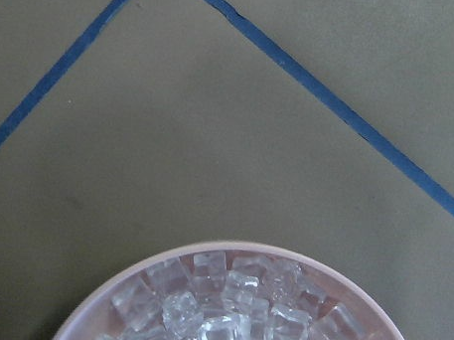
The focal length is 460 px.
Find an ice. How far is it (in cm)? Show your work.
Position in the image: (135, 302)
Endpoints: (119, 315), (152, 291)
Size in pixels = sqrt((152 - 119)^2 + (315 - 291)^2) = 41 px
Actual size: about 2.4 cm
Depth = focal length * actual size / size in pixels = 460 * 2.4 / 41 = 26.9 cm
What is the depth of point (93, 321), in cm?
26.6
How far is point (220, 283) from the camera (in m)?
0.275
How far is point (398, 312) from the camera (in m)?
0.324
